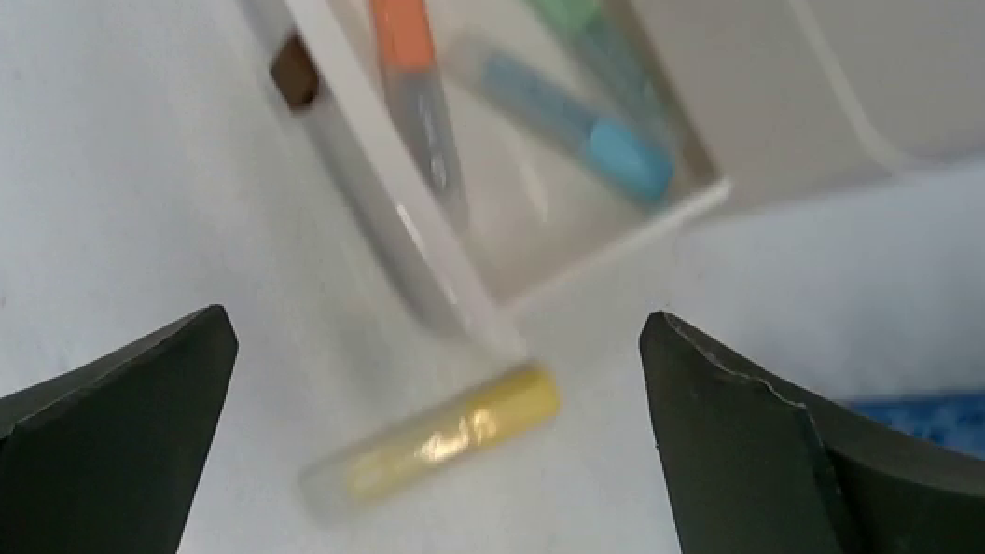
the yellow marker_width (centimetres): 2.4
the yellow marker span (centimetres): 11.6
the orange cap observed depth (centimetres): 31.3
